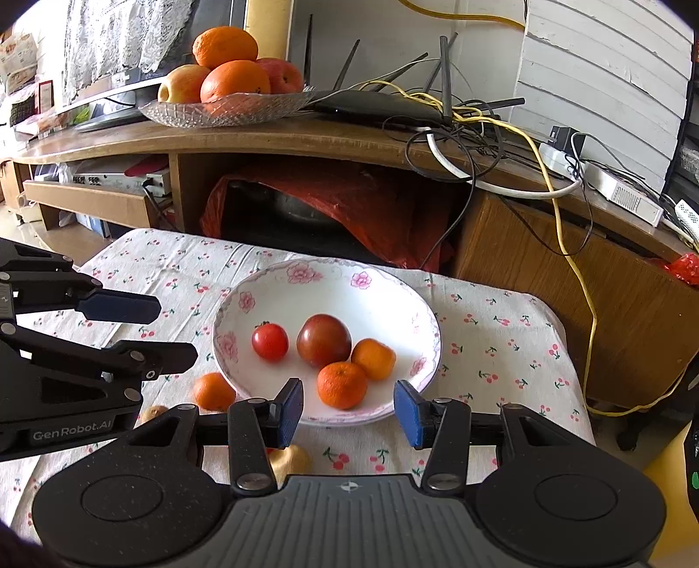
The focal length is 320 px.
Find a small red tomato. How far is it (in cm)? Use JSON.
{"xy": [270, 342], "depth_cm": 23.7}
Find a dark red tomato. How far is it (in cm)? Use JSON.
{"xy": [323, 340], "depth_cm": 22.8}
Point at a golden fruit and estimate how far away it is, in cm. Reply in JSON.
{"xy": [291, 463], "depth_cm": 17.3}
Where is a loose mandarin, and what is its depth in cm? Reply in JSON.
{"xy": [214, 391], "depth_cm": 20.1}
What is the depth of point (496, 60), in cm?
44.6
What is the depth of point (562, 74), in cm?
38.4
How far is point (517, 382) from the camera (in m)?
0.26
